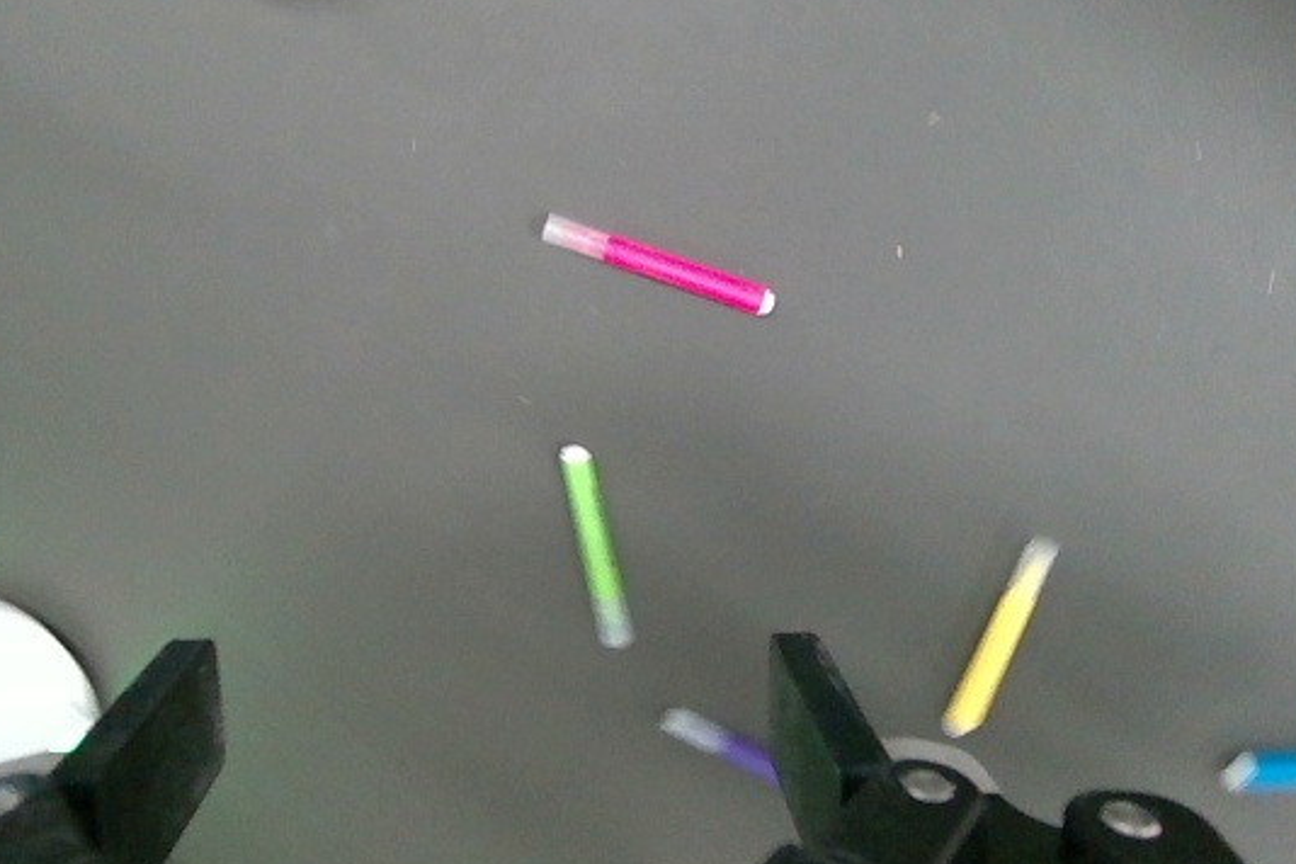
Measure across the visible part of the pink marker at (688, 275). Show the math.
True size ≈ 13.4 cm
Edge pixels: (544, 226), (773, 305)
Size in pixels = √((773 - 544)² + (305 - 226)²) = 242 px
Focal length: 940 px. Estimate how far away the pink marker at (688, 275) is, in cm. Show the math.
Depth = focal length × true size / size in pixels = 940 × 13.4 / 242 = 52.0 cm
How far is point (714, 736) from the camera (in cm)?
60.1
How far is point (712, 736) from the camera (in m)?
0.60
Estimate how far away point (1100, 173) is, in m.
0.49
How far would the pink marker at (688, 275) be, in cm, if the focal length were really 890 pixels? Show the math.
Depth = focal length × true size / size in pixels = 890 × 13.4 / 242 = 49.3 cm
